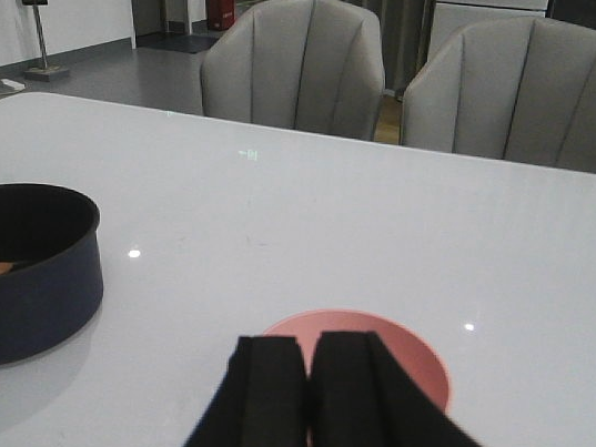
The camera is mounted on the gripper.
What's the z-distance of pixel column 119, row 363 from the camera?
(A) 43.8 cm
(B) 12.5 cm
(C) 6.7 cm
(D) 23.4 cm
A
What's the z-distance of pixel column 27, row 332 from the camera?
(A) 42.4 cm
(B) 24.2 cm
A
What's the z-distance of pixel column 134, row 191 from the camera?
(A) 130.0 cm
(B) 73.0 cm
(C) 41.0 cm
B
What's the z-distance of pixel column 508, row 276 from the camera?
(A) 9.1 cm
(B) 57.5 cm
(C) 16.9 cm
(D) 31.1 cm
B
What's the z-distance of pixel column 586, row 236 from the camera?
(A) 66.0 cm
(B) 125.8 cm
A
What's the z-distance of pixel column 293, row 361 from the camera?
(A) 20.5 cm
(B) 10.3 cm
B
